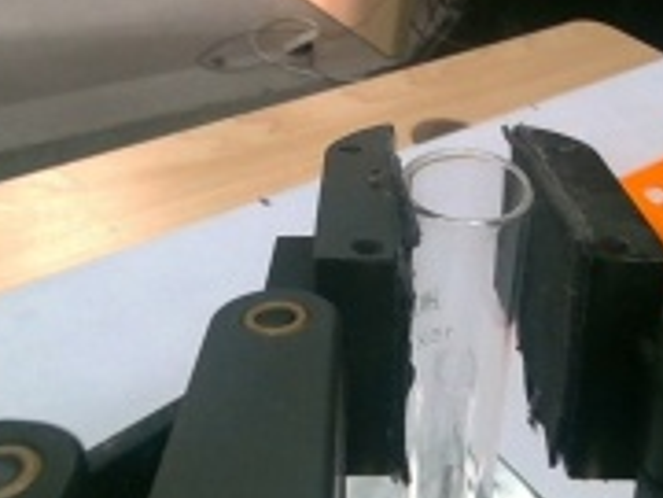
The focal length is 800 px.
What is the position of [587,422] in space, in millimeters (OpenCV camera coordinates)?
(27, 18, 84)

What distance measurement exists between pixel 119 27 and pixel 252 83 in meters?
0.427

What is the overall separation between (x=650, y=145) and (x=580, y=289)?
431 mm

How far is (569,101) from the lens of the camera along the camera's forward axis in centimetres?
50.5

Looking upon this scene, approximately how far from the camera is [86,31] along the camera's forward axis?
196.9 cm

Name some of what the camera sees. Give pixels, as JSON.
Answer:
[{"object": "glass test tube", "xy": [458, 352]}]

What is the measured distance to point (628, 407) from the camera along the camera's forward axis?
82mm

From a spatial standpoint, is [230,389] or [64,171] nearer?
[230,389]

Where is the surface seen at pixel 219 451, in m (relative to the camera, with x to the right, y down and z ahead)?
(-0.008, 0.014, 0.059)

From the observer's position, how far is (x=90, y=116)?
1674 mm

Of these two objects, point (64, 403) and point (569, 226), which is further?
point (64, 403)

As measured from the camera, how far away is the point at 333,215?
8.9cm

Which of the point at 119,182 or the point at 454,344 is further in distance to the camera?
the point at 119,182

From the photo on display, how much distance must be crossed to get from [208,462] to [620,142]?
1.511 ft

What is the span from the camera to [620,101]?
1.674ft

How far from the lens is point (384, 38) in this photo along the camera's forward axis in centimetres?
195.9

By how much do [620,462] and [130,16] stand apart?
7.044 ft

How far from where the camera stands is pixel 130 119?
1.678m
